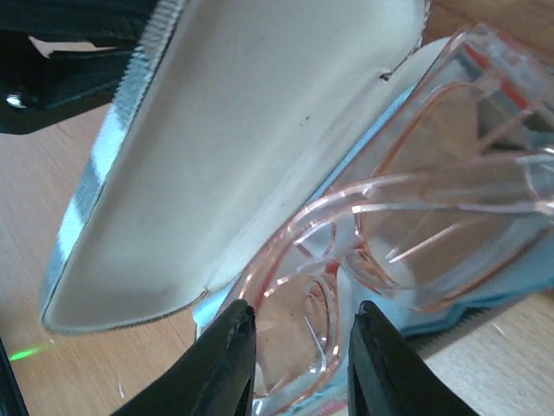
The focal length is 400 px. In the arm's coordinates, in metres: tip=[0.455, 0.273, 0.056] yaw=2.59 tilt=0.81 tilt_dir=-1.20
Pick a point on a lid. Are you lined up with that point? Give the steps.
Lid: pixel (221, 95)
Going straight down, the gripper lands at: (386, 278)
Gap right in the image ≈ -0.004 m
Gap up in the image ≈ 0.050 m
Image right, in the arm's axes = (cos(yaw), sin(yaw)) = (cos(2.59), sin(2.59)) = (-0.852, 0.524)
Image up, in the arm's axes = (-sin(yaw), cos(yaw)) = (-0.524, -0.852)
Move = gap right × image right + gap up × image up = -0.004 × (-0.852, 0.524) + 0.050 × (-0.524, -0.852) = (-0.023, -0.045) m
Target = tip + move = (0.455, 0.273) + (-0.023, -0.045) = (0.432, 0.228) m
Length of the move = √((-0.023)² + (-0.045)²) = 0.051 m
Lined up (within 0.02 m)? 0.051 ≥ 0.02, so no
